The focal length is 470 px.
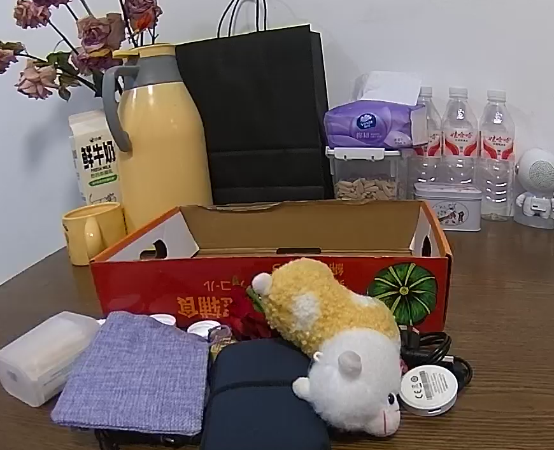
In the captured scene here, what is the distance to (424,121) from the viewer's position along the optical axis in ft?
2.367

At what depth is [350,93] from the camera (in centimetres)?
82.4

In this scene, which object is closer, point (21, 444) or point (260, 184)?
point (21, 444)

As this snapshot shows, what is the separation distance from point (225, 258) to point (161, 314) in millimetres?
86

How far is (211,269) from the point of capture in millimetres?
406

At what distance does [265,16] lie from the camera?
0.822 metres

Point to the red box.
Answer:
(267, 263)

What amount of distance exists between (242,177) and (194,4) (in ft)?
1.229

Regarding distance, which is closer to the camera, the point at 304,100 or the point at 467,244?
the point at 467,244

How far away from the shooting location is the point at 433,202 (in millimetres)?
703

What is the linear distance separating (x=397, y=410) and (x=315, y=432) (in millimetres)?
52

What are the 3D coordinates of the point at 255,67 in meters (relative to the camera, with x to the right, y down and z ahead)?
(-0.034, -0.260, 0.746)

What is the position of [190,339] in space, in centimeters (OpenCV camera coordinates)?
(-6.8, 8.8, 35.8)

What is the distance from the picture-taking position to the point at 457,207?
0.695 metres

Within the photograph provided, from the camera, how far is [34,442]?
0.278m

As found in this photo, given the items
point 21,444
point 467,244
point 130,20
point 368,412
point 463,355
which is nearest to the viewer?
point 368,412

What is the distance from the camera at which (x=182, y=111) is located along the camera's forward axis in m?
0.680

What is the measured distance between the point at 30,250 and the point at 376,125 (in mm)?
882
